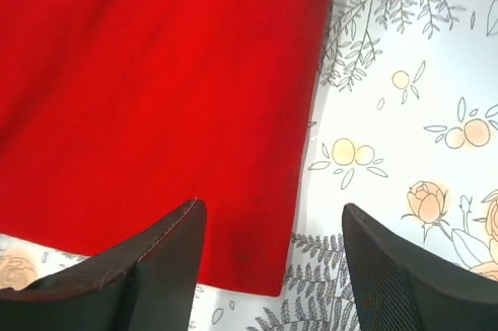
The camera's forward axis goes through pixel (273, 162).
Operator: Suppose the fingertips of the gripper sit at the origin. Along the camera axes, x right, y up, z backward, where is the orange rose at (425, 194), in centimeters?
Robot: (7.1, 0.3, -3.3)
